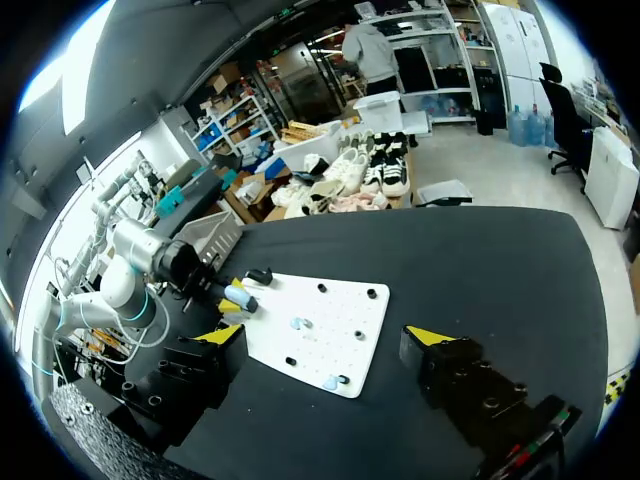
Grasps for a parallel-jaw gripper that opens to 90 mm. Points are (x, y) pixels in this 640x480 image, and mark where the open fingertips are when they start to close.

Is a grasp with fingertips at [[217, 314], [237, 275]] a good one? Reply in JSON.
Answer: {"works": true}

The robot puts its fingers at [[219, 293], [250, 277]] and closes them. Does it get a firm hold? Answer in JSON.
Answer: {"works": true}

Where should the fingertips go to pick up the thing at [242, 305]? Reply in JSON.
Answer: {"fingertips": [[222, 318], [249, 282]]}

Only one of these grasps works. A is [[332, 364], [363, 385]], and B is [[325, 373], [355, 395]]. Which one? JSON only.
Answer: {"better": "B", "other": "slips"}

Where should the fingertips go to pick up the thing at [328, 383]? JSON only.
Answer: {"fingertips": [[334, 399], [343, 370]]}

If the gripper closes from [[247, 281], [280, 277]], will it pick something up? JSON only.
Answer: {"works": true}

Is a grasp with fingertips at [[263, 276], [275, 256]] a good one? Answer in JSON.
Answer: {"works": false, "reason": "finger_hits_object"}

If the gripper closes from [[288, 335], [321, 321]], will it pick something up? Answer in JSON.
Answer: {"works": true}

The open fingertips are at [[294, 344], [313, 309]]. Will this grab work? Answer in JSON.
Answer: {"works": true}

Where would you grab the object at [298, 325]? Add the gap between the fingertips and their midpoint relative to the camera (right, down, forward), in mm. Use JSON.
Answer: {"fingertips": [[296, 346], [312, 307]], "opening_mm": 62, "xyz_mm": [-28, 107, 282]}

